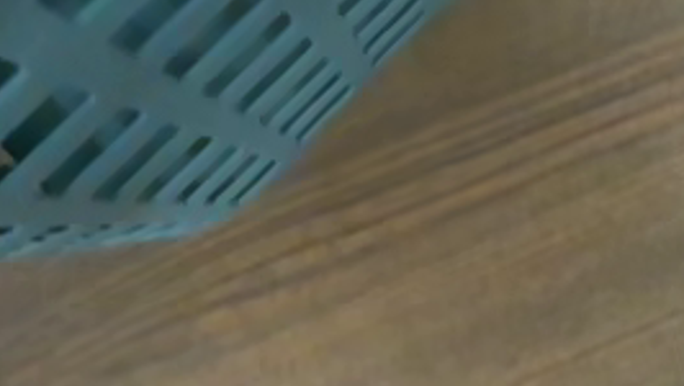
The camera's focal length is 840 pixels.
Input: Depth-wise, which is further back, the point at [60, 240] or the point at [474, 268]?
Output: point at [474, 268]
Input: Depth-wise, which is further back, the point at [266, 124] or the point at [649, 127]?
Output: point at [649, 127]
Input: From the point at [646, 147], how far is the point at [266, 124]? I need it in centimeters. Just the number.
Output: 15.3
Input: Give me the depth of the point at [682, 101]. I need it in centimeters. Just the number.
Output: 31.2
Input: What is the distance between the camera and the point at [531, 29]? I need it in centimeters. Just the number.
Output: 33.1
Input: how far away is the point at [646, 147] from the camera in this shot
I need it in centimeters. Just the number.
Output: 31.4
Input: Report the point-to-point distance between the point at [531, 29] and the point at [60, 240]. I need it in centimeters. Just the number.
Output: 19.8
